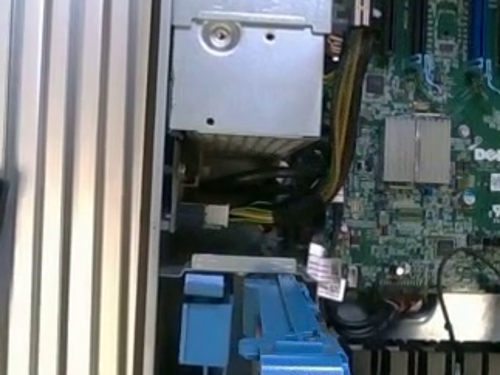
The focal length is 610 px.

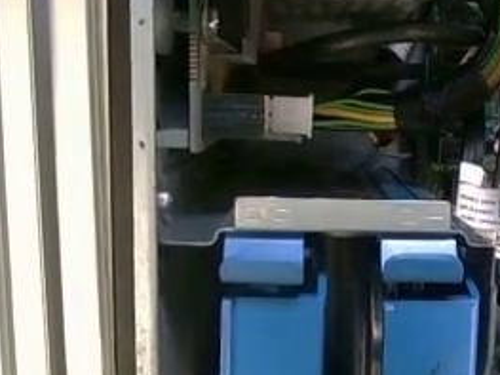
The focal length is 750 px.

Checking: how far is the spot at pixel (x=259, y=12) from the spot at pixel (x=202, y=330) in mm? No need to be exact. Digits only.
85
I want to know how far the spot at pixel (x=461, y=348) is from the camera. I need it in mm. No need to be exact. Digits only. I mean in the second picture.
152
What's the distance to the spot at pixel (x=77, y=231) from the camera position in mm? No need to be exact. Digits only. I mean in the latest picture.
317
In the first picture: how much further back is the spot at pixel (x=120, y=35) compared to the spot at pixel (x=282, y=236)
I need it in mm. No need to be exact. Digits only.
54
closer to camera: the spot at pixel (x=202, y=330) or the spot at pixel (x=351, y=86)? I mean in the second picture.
spot at pixel (x=202, y=330)
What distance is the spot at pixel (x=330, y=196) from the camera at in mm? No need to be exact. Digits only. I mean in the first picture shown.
320
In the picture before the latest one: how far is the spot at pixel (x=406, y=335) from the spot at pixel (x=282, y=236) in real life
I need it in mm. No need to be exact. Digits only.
122
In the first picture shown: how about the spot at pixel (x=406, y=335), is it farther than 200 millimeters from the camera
yes
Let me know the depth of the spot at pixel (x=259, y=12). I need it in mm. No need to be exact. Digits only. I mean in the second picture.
200
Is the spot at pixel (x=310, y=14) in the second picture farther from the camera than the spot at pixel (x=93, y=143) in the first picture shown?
no
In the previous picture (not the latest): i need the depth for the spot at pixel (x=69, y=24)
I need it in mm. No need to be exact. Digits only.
405
